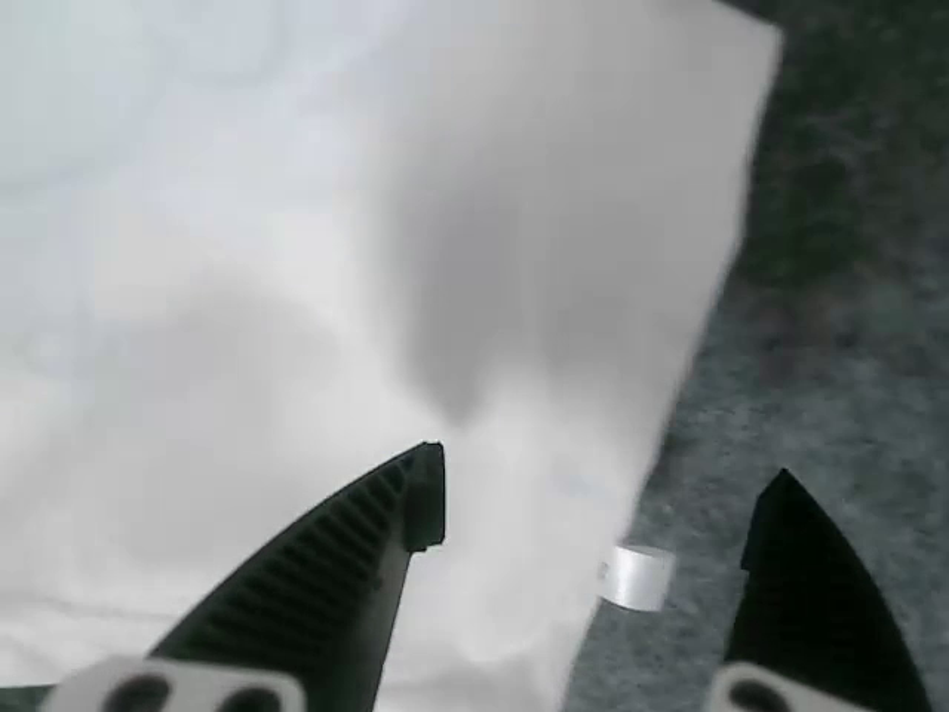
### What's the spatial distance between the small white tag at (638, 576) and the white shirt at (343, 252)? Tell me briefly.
3.9 in or so.

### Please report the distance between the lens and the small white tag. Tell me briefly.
About 6.1 in from the camera.

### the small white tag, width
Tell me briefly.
It's about 0.6 in across.

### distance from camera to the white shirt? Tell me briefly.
I'd estimate 5.7 in.

